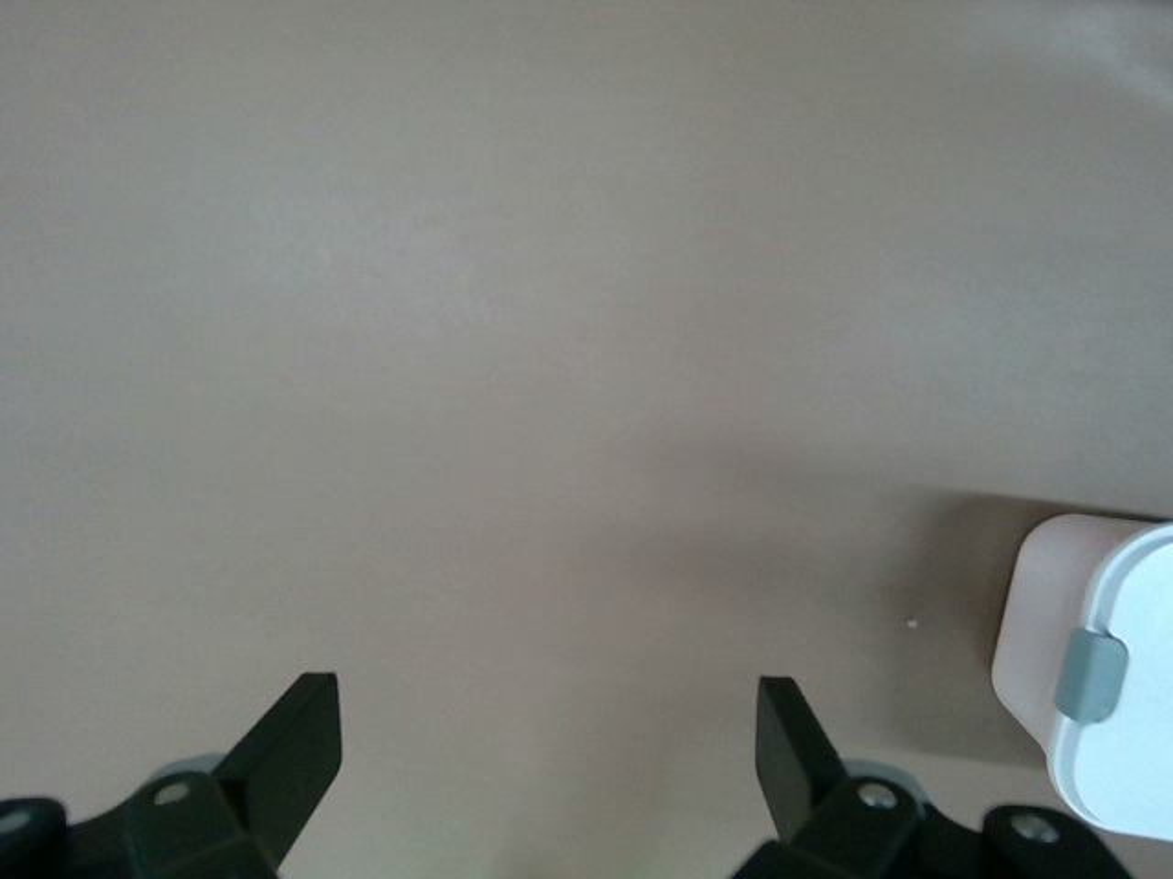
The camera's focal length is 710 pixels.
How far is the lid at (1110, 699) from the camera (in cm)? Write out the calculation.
Physical size: about 20.9 cm
Opposite edges: (1110, 553), (1110, 830)
Size in pixels = 830 - 553 = 277 px
Distance from the camera = focal length * physical size / size in pixels = 710 * 20.9 / 277 = 53.6 cm
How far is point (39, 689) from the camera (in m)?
0.674
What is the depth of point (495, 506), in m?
0.646
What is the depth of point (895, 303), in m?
0.617
